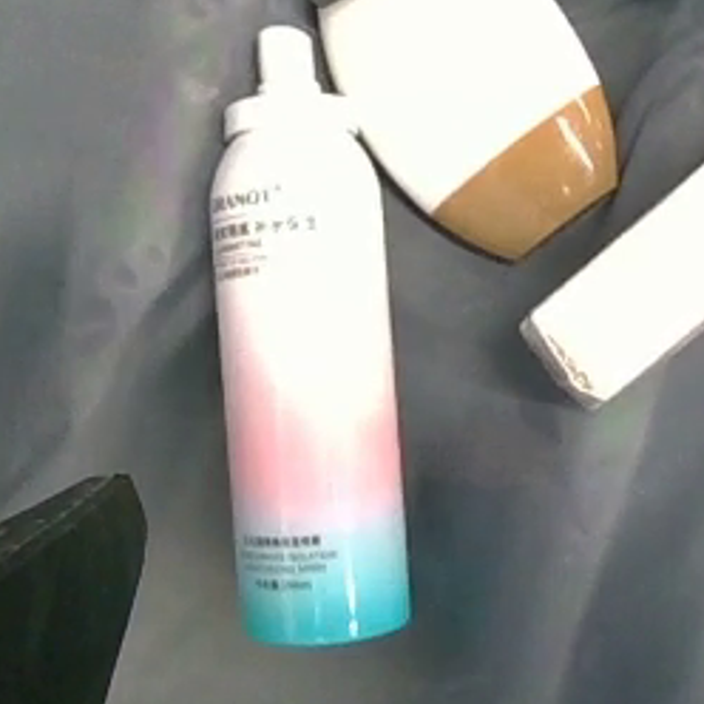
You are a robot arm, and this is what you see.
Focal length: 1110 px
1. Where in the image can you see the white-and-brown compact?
<464, 126>
